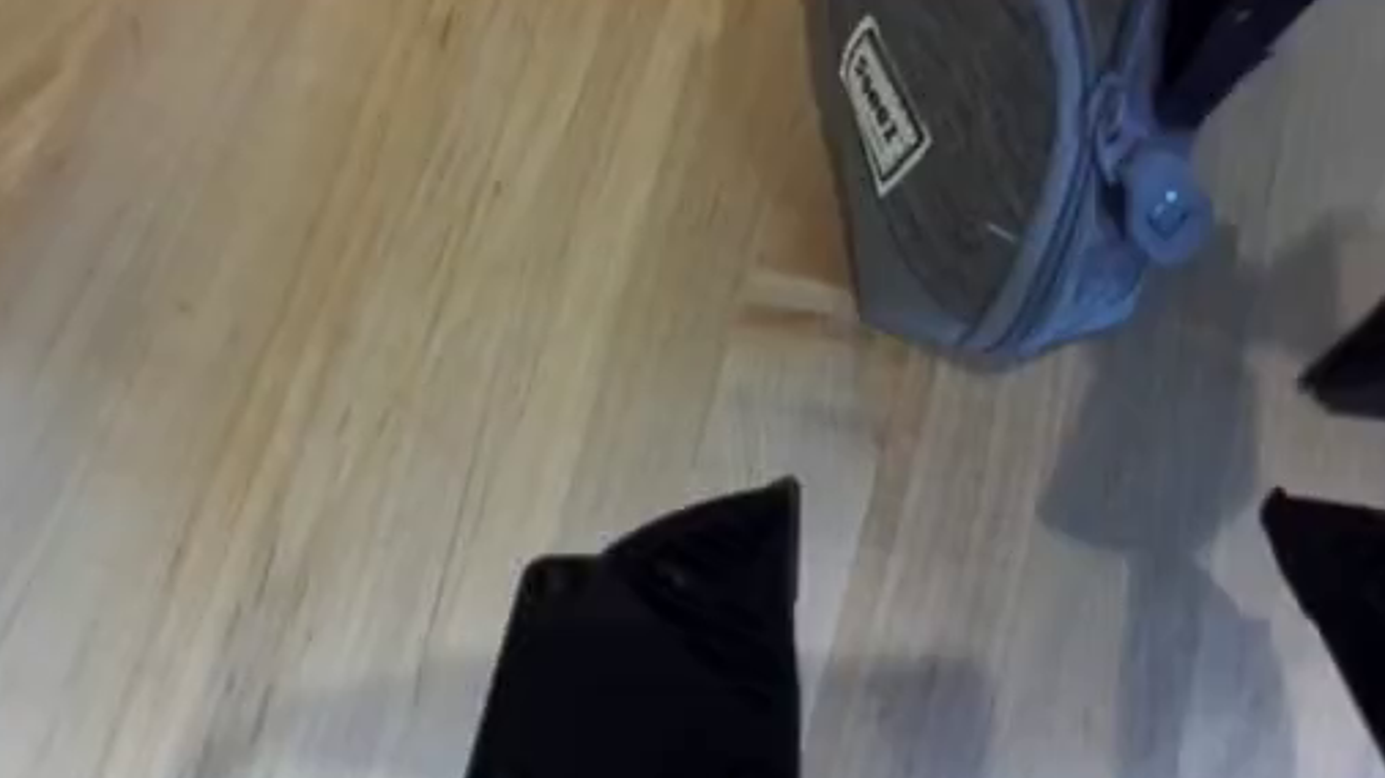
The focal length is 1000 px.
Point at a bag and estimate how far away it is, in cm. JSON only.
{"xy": [1014, 121], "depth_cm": 21.2}
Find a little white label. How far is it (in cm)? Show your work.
Pixel: (890, 130)
Edge pixels: (859, 25), (906, 174)
Span in pixels = √((906 - 859)² + (174 - 25)²) = 156 px
True span ≈ 3.8 cm
Distance from the camera = focal length · true span / span in pixels = 1000 · 3.8 / 156 = 24.4 cm
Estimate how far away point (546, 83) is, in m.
0.279
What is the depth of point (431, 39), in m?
0.278
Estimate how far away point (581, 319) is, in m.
0.263
